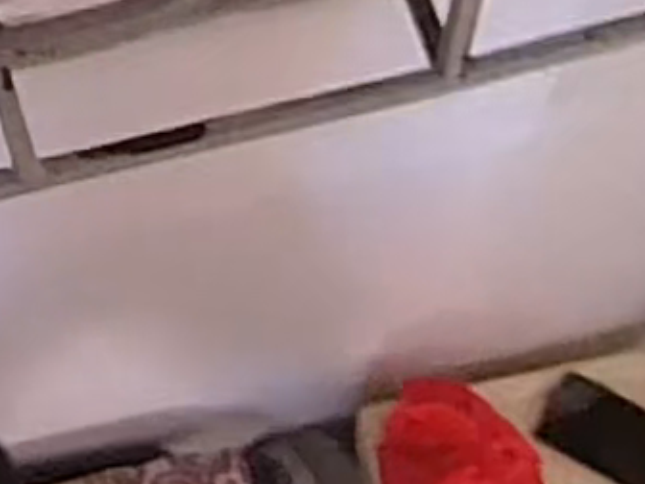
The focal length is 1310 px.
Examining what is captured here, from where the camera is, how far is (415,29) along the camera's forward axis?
68.2cm

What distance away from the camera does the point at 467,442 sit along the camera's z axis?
1204mm

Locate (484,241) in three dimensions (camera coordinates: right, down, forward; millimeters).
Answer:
(150, 0, 1236)

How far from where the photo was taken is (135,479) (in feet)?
4.17

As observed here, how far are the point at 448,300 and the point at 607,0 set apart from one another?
506 millimetres

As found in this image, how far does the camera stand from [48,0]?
2.058 ft

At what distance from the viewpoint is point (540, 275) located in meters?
1.28

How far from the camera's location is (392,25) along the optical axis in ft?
2.25

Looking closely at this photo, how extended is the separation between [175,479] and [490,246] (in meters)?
0.37

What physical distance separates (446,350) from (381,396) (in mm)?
84

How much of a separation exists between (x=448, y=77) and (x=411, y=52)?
47 mm

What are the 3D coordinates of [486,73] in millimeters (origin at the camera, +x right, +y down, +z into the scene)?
(82, -84, 673)

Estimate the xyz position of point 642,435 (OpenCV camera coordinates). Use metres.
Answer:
(0.313, 0.190, 1.306)

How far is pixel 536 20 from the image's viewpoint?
2.713 ft

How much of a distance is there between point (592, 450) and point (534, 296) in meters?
0.17

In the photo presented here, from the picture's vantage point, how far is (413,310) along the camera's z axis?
126.0 centimetres

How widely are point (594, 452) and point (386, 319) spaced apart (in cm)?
25.7

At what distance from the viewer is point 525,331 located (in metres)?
1.30

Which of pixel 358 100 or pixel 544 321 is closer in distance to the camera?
pixel 358 100

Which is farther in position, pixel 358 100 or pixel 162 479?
pixel 162 479
